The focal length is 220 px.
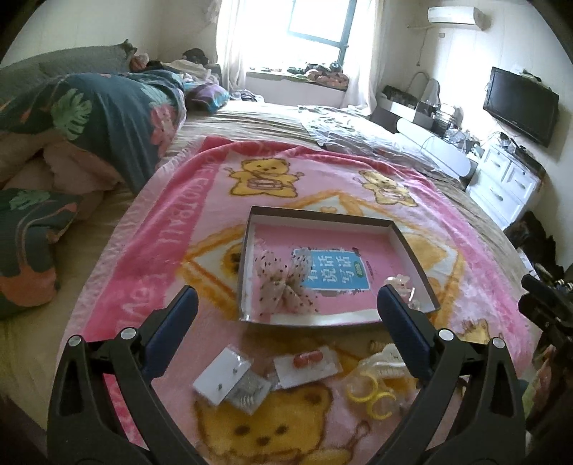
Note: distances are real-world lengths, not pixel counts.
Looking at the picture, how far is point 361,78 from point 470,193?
1943 millimetres

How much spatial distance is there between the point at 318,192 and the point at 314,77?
2547mm

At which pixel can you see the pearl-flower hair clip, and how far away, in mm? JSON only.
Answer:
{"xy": [403, 283], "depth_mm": 314}

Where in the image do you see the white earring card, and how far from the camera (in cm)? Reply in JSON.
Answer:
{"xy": [222, 376], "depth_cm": 19.1}

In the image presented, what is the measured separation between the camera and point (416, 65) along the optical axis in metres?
2.001

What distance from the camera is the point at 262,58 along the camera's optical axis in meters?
2.213

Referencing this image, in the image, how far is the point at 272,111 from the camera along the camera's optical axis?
4.117 feet

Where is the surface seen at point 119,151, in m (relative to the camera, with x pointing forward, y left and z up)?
(0.318, 0.323, 0.148)

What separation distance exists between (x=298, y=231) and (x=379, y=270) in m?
0.165

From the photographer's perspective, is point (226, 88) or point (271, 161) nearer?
point (271, 161)

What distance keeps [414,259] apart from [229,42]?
2.745 metres

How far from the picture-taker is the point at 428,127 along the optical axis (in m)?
1.859

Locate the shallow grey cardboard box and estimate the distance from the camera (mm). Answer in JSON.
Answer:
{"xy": [322, 215], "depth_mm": 417}

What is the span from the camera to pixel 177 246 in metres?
0.345

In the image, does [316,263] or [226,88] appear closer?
[316,263]

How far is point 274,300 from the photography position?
0.263 metres

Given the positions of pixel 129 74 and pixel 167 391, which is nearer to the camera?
pixel 167 391

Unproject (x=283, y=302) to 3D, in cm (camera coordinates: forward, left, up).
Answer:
(27.8, 0.3, -9.7)

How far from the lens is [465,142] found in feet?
4.602

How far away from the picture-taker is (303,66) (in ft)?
7.733
